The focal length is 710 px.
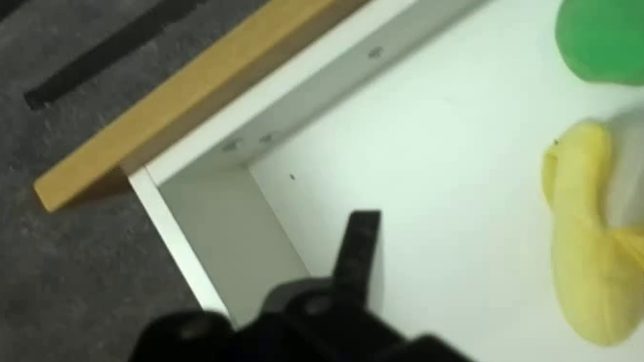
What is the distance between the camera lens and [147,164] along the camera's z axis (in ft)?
1.313

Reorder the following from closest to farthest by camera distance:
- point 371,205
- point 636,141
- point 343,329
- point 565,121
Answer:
point 343,329, point 636,141, point 565,121, point 371,205

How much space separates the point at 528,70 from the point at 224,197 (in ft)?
0.650

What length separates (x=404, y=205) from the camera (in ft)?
1.460

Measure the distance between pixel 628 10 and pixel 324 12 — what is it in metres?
0.138

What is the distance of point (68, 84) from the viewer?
4.717 ft

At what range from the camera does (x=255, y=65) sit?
344 mm

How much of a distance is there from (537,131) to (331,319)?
1.052 ft

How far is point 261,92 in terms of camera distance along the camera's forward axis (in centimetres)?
36.9

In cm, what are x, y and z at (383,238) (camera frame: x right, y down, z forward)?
(4.0, 3.7, 45.3)

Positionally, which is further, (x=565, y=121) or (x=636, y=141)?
(x=565, y=121)

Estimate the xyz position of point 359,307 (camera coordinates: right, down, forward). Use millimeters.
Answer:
(6, 21, 118)

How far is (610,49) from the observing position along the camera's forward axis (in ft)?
1.010

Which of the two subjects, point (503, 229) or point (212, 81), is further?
point (503, 229)

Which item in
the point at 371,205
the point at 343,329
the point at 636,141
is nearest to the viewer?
the point at 343,329

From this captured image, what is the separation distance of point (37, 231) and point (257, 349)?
5.000 ft

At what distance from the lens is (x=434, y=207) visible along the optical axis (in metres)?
0.437

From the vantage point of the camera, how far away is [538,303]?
420 mm

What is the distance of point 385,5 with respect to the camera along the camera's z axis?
0.335 m

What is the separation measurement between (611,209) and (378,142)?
15.5cm

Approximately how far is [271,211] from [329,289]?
1.173ft

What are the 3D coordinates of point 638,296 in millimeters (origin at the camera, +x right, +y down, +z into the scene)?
(171, 63, 366)

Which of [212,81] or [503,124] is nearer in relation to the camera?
[212,81]
